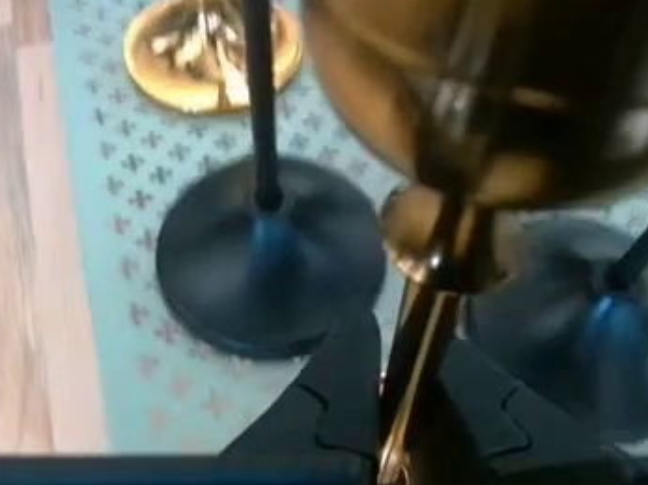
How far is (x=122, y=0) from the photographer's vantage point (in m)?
0.248

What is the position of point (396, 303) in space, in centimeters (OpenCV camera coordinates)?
(2.2, 1.8, 18.1)

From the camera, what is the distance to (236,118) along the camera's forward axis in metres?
0.215

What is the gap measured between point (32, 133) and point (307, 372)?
14.46 inches

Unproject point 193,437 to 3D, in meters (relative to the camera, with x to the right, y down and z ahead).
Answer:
(-0.033, 0.050, 0.157)

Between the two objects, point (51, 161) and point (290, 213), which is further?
point (51, 161)

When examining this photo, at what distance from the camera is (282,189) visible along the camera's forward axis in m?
0.169

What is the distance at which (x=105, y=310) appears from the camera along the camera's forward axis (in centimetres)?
17.5

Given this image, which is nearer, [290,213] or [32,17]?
[290,213]

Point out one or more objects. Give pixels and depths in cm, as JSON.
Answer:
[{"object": "shiny gold candle stick holder", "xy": [518, 62], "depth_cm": 5.0}]

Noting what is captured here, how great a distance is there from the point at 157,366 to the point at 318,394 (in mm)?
106

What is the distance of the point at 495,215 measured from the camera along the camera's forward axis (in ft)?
0.205

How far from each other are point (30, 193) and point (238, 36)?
0.688ft

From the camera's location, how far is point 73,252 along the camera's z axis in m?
0.341

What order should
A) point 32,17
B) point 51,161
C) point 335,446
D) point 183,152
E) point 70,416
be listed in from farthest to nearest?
point 32,17 > point 51,161 > point 70,416 > point 183,152 > point 335,446

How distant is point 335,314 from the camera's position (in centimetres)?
16.9

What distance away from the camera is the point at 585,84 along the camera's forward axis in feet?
0.163
